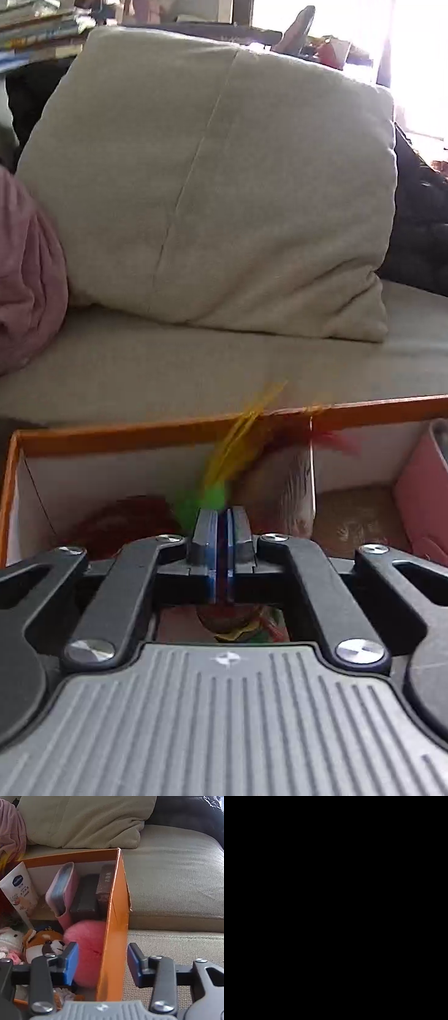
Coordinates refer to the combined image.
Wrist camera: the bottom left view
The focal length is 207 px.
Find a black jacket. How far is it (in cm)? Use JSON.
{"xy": [189, 800], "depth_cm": 51.7}
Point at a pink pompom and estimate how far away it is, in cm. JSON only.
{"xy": [90, 943], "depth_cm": 21.8}
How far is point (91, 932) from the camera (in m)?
0.225
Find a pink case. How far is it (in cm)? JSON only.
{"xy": [63, 891], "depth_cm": 24.5}
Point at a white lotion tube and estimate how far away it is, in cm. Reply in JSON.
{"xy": [21, 891], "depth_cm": 30.2}
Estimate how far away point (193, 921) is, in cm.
31.9
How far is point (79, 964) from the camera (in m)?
0.211
